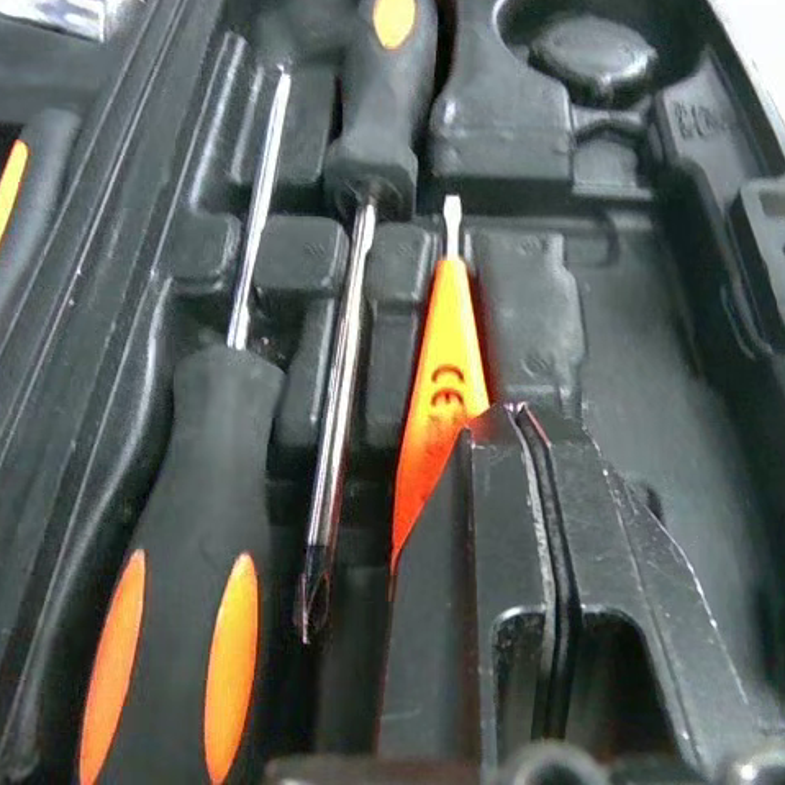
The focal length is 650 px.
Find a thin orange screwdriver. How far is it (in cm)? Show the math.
Position in the image: (436, 384)
Endpoints: (413, 380), (487, 394)
Apparent size = sqrt((487 - 413)^2 + (394 - 380)^2) = 75 px
Real size ≈ 1.3 cm
Depth = focal length * real size / apparent size = 650 * 1.3 / 75 = 11.3 cm
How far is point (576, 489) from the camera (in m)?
0.069
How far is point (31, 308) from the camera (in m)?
0.109
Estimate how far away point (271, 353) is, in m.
0.126
